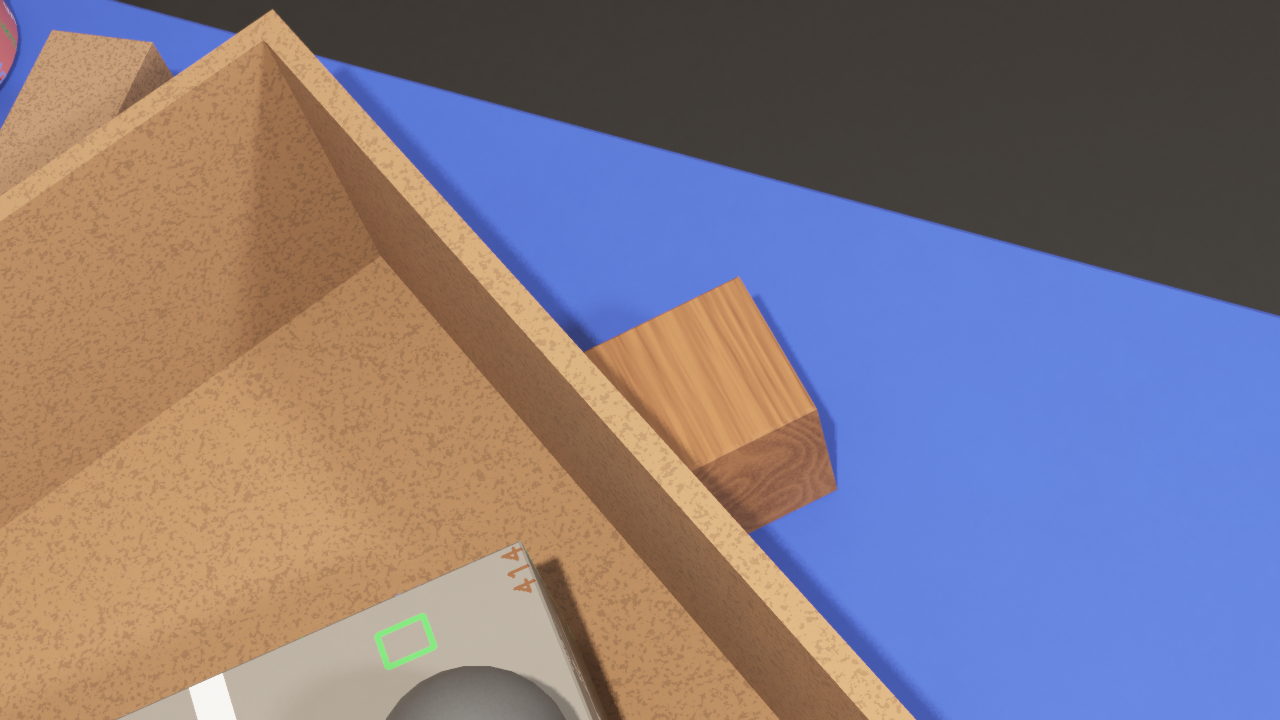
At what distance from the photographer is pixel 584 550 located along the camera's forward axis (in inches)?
25.93

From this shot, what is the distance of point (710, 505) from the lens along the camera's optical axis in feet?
1.724

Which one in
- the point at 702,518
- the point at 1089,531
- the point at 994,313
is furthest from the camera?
the point at 994,313

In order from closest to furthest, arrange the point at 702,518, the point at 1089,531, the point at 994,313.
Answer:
1. the point at 702,518
2. the point at 1089,531
3. the point at 994,313

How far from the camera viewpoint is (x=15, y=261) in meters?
0.630

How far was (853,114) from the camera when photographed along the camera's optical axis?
1.535m

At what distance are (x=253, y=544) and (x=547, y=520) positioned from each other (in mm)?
96

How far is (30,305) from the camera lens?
25.43 inches

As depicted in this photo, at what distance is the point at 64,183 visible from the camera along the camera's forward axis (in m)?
0.622

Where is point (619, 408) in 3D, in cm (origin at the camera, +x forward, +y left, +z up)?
(54.5, 0.5, -1.2)

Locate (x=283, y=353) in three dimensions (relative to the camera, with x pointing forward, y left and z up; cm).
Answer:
(71.8, 11.9, 0.2)

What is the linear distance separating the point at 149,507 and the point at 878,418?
237mm

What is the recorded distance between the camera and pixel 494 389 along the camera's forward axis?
695 mm

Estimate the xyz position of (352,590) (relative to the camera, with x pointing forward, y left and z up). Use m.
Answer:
(0.667, 0.089, -0.072)

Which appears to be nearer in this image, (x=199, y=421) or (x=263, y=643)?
(x=263, y=643)

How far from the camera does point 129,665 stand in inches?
26.34

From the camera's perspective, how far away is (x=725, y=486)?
2.049 feet

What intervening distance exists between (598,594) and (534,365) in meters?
0.097

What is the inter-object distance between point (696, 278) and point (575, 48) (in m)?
0.937

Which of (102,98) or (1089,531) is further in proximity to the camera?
(102,98)

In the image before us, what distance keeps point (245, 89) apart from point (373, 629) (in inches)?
6.75

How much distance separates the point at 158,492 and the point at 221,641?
6.1 cm

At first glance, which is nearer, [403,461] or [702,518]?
[702,518]
